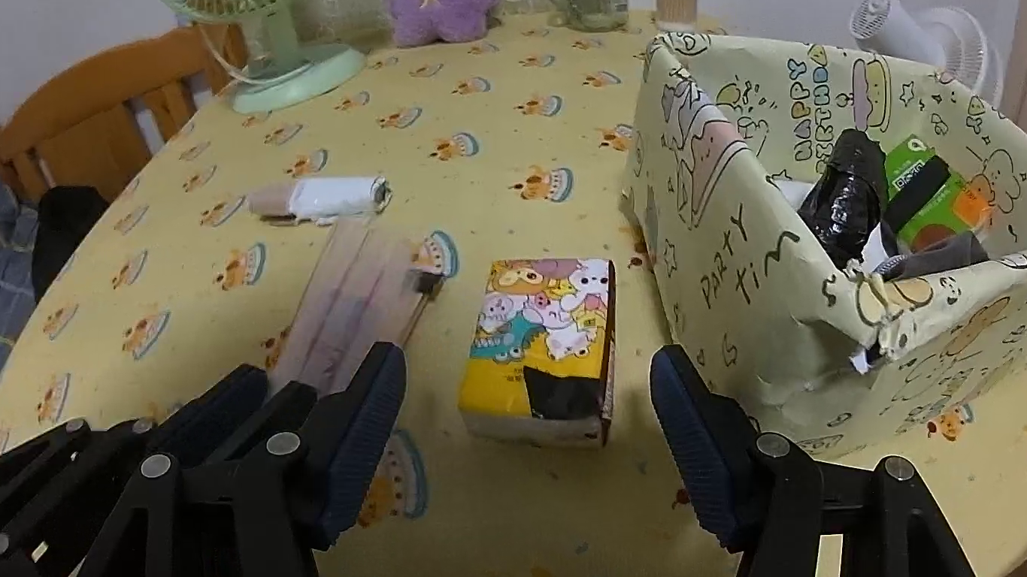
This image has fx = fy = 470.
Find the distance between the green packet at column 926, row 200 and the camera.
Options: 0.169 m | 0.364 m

0.169 m

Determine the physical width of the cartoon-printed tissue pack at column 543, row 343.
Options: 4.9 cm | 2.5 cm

4.9 cm

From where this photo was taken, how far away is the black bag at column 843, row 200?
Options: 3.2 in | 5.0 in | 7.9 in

5.0 in

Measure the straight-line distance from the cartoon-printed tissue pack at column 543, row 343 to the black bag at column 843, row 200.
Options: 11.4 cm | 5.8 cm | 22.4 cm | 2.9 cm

11.4 cm

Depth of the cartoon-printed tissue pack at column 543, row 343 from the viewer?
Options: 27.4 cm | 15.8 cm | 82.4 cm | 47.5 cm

15.8 cm

